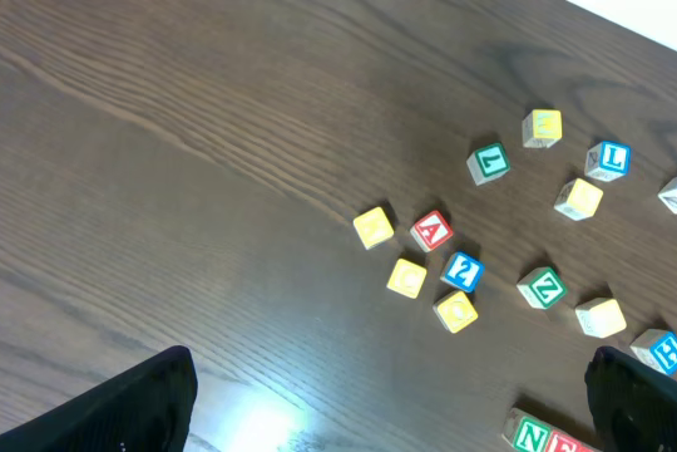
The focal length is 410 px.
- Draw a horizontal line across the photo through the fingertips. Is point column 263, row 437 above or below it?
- below
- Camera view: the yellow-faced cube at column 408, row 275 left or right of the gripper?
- right
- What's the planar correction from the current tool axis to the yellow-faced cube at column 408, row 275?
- 1.9 centimeters to the right and 14.0 centimeters down
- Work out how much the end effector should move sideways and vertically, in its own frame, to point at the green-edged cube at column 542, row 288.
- 14.9 centimeters to the right and 15.4 centimeters down
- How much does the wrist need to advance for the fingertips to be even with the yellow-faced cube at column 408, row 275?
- about 25.7 centimeters
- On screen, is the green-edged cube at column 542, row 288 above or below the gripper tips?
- above
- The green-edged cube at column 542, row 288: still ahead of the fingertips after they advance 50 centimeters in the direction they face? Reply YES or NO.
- NO
